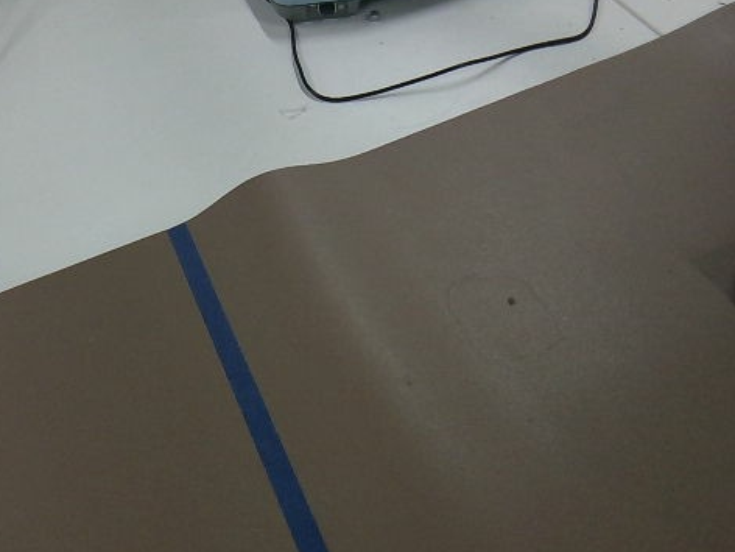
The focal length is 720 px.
Can you tell how far pixel (441, 236) is from the camera in cm? Leave out the unit.

34.4

What is the distance between the camera and pixel (436, 485) in cm? Leave out the unit.

26.9

Out of pixel (176, 298) and pixel (33, 44), which one is the farther away?

pixel (33, 44)

